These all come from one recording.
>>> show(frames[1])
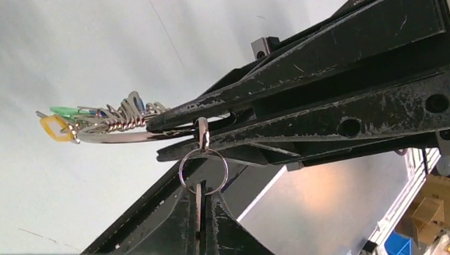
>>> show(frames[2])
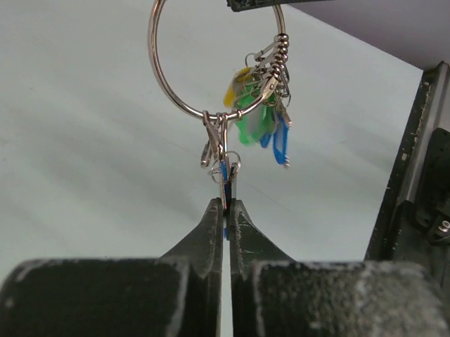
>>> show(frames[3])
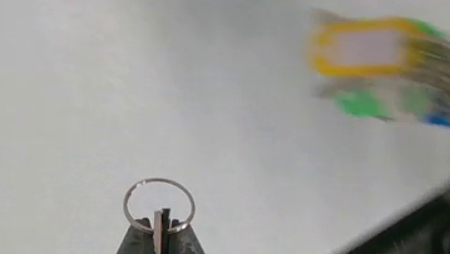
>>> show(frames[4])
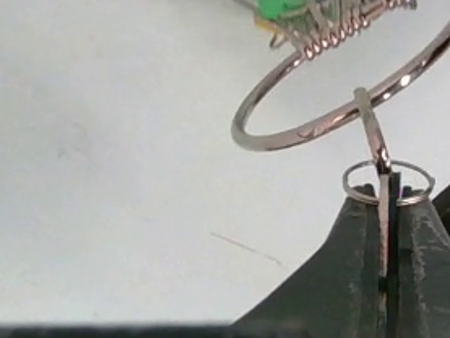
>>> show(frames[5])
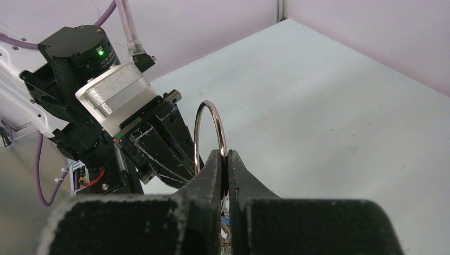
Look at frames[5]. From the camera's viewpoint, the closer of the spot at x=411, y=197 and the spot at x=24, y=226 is the spot at x=411, y=197.
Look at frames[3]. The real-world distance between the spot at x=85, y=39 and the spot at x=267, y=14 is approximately 10.9 centimetres.
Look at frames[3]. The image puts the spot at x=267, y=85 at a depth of 32.9 centimetres.
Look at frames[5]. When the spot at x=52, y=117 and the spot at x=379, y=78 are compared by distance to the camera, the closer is the spot at x=52, y=117.
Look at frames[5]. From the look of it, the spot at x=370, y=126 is 50.4 centimetres from the camera.
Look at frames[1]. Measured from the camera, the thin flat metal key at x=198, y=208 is 11.1 centimetres away.
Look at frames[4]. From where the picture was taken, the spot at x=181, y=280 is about 39.0 centimetres away.
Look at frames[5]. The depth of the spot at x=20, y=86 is 29.6 centimetres.
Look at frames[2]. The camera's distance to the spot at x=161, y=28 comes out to 51.2 centimetres.
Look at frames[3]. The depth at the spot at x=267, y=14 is 31.3 centimetres.
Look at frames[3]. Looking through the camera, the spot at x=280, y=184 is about 36.0 centimetres away.
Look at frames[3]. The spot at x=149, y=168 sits 29.7 centimetres from the camera.
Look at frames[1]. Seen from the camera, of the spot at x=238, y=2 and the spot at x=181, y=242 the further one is the spot at x=238, y=2.
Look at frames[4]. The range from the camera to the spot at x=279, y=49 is 35.0 centimetres.
